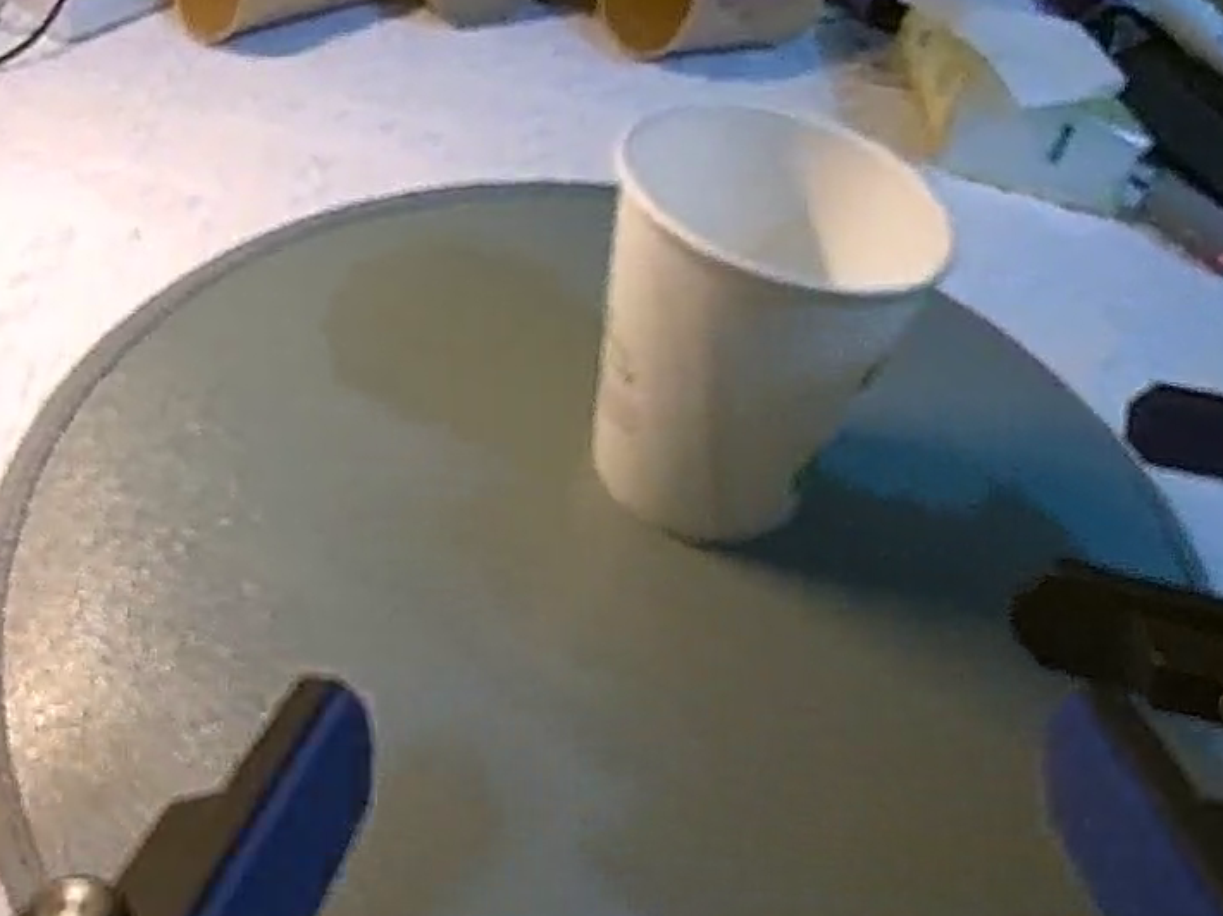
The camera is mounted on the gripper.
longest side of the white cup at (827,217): 4.0in
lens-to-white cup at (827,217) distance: 9.5in
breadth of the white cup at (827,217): 2.4in
